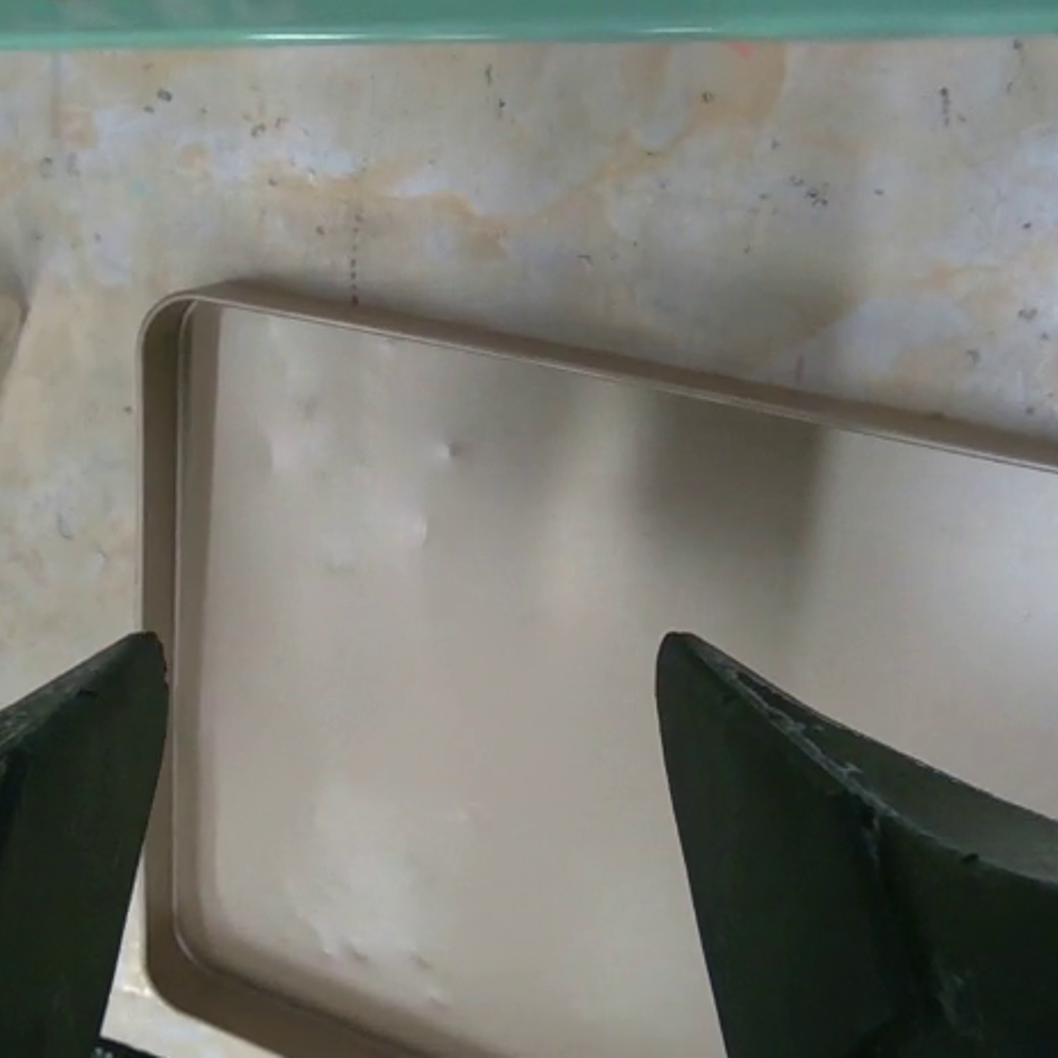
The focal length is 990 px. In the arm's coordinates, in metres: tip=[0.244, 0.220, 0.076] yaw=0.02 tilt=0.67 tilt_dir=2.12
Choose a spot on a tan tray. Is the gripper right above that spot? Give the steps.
Tan tray: pixel (454, 505)
Where the gripper would land: (525, 537)
Gap right in the picture ≈ -0.015 m
Gap up in the picture ≈ 0.005 m
Picture right, in the arm's axes = (cos(yaw), sin(yaw)) = (cos(0.02), sin(0.02)) = (1.000, 0.020)
Picture up, in the arm's axes = (-sin(yaw), cos(yaw)) = (-0.020, 1.000)
Move = gap right · picture right + gap up · picture up = -0.015 · (1.000, 0.020) + 0.005 · (-0.020, 1.000) = (-0.015, 0.005) m
Target = tip + move = (0.244, 0.220) + (-0.015, 0.005) = (0.229, 0.225) m
Length of the move = √((-0.015)² + 0.005²) = 0.016 m
Lined up (within 0.02 m)? 0.016 < 0.02, so yes
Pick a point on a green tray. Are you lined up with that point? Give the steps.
Green tray: pixel (562, 10)
Where the gripper would land: (525, 537)
Gap right in the picture ≈ 0.006 m
Gap up in the picture ≈ 0.096 m
Picture right, in the arm's axes = (cos(yaw), sin(yaw)) = (cos(0.02), sin(0.02)) = (1.000, 0.020)
Picture up, in the arm's axes = (-sin(yaw), cos(yaw)) = (-0.020, 1.000)
Move = gap right · picture right + gap up · picture up = 0.006 · (1.000, 0.020) + 0.096 · (-0.020, 1.000) = (0.004, 0.096) m
Target = tip + move = (0.244, 0.220) + (0.004, 0.096) = (0.248, 0.316) m
Length of the move = √(0.004² + 0.096²) = 0.096 m
Lined up (within 0.02 m)? 0.096 ≥ 0.02, so no
